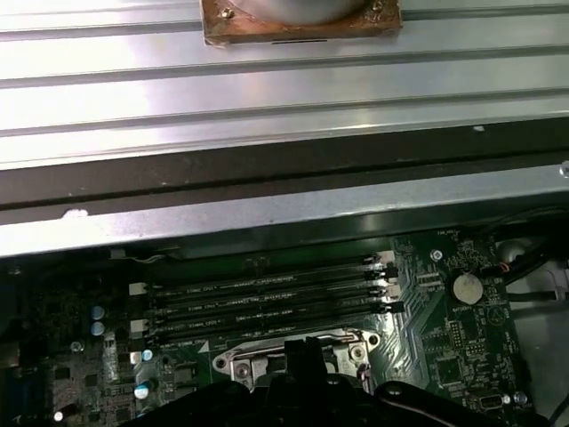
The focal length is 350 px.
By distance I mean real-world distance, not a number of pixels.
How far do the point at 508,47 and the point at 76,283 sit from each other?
37.0 cm

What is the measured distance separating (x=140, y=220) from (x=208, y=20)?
0.802 feet

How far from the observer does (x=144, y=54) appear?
0.265 meters

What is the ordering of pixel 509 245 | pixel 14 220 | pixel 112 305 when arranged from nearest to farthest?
1. pixel 14 220
2. pixel 112 305
3. pixel 509 245

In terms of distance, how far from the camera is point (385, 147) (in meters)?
0.081

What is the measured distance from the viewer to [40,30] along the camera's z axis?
0.859 ft

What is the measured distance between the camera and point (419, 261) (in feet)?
0.760

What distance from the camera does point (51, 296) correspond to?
0.210 meters

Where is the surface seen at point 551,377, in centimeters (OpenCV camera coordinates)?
(18.2, 10.9, 23.6)

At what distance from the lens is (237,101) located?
265 millimetres

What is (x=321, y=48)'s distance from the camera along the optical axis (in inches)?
10.93

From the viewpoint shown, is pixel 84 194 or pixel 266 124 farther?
pixel 266 124

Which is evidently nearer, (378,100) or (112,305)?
(112,305)

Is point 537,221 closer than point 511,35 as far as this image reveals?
Yes

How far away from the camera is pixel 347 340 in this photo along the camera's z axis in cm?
21.4

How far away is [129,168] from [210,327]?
0.158m

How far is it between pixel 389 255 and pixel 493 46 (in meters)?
0.213

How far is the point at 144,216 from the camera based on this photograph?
75 mm

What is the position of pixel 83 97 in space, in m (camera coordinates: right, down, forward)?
(-0.147, -0.088, 0.257)

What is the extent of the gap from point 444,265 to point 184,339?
172 mm

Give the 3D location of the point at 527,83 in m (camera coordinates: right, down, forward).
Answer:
(0.200, -0.110, 0.285)

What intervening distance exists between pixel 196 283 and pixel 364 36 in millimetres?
230

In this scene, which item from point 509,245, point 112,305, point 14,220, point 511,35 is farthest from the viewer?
point 511,35
